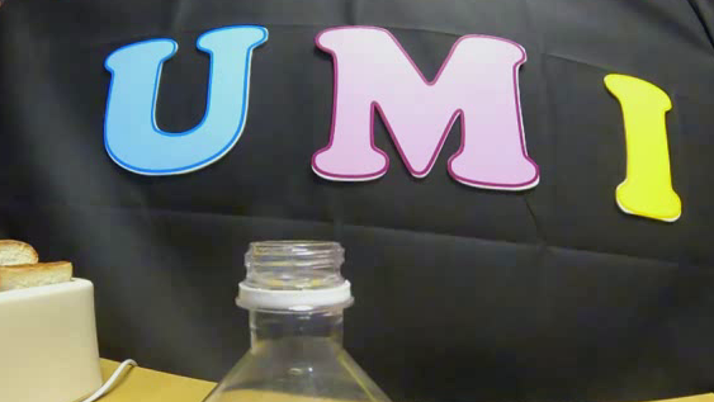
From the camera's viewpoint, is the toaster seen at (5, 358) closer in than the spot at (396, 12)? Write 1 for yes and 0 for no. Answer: 1
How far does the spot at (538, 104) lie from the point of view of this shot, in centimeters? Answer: approx. 61.3 cm
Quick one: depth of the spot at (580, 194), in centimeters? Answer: approx. 58.5 cm
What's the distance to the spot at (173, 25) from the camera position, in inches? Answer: approx. 27.0 in
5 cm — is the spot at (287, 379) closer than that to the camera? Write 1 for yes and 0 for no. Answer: 0
